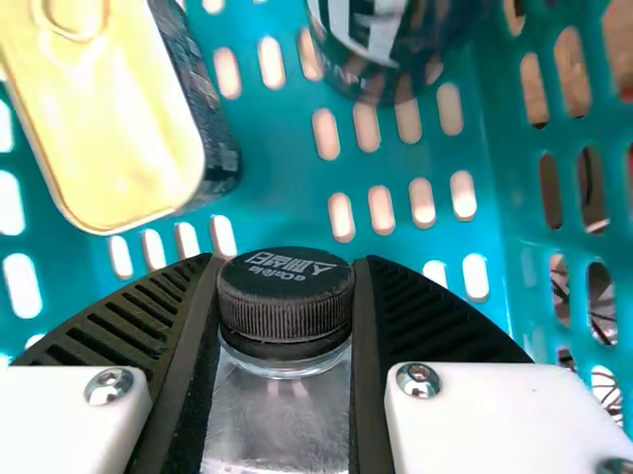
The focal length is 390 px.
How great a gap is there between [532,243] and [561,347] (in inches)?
1.53

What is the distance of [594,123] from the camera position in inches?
4.15

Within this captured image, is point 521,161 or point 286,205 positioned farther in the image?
point 286,205

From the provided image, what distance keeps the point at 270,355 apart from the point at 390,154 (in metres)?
0.103

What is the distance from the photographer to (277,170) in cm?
17.4

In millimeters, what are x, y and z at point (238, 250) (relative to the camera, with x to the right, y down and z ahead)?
(-36, 9, 180)

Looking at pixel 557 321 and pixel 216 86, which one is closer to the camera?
pixel 557 321

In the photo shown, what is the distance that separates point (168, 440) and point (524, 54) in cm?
14.9

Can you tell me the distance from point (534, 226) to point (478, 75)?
67 mm

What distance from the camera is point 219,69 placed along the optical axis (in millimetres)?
171

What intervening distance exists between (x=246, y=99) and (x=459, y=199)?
0.104 meters

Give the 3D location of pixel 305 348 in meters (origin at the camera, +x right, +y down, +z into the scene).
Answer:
(-0.003, 0.031, 0.102)

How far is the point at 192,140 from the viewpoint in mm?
125

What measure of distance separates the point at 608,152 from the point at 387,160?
82 millimetres

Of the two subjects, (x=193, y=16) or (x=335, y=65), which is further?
(x=193, y=16)

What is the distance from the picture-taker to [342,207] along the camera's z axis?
0.567 feet

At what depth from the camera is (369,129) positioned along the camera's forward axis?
168mm

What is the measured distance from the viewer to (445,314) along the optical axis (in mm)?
95

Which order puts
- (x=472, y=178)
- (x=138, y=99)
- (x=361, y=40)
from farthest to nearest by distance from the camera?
(x=472, y=178) → (x=138, y=99) → (x=361, y=40)

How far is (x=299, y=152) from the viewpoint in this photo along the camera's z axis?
172mm

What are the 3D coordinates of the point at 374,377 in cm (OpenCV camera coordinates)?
(1.1, 2.9, 7.5)

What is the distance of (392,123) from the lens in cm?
16.6

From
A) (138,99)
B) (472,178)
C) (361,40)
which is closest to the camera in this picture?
(361,40)
